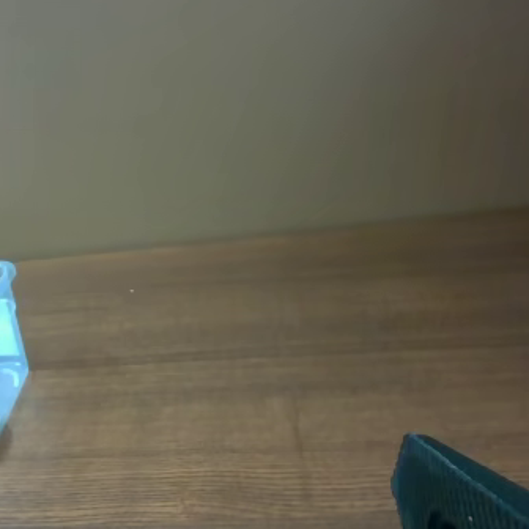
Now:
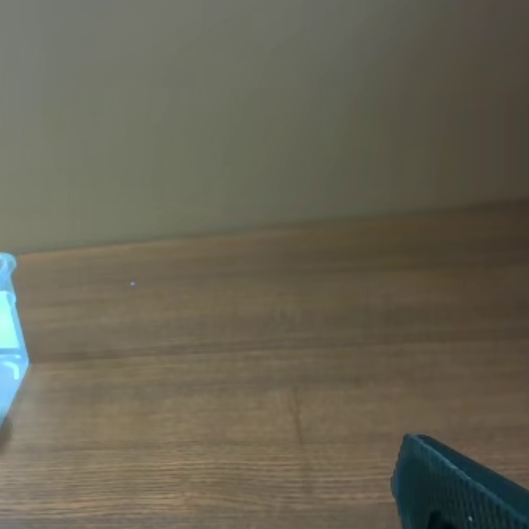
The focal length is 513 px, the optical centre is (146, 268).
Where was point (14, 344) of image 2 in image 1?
[15, 351]
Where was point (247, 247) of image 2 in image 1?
[246, 254]
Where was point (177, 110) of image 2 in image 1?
[175, 118]
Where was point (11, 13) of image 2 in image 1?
[11, 22]
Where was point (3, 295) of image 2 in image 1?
[4, 303]
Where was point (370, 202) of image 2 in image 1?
[368, 208]
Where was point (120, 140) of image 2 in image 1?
[119, 148]
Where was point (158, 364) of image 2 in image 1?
[157, 371]
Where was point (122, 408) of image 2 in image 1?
[121, 416]
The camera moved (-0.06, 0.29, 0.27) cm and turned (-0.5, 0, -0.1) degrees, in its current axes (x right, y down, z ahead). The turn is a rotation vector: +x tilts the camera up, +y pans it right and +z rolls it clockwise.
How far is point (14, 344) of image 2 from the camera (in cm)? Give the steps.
Same point in image 1: (15, 351)
Lens distortion: small
With the camera's turn undone = (15, 351) rotated by (0.5, 0, 0.1) degrees = (15, 346)
Disparity in y = 346 - 344 = 2 px, too small to triangulate
Estimated depth: about 43.4 cm
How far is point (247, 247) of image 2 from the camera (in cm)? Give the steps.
Same point in image 1: (246, 254)
Lens distortion: small
With the camera's turn undone = (246, 254) rotated by (0.5, 0, 0.1) degrees = (246, 250)
Disparity in y = 250 - 247 = 3 px, too small to triangulate
Estimated depth: about 58.6 cm
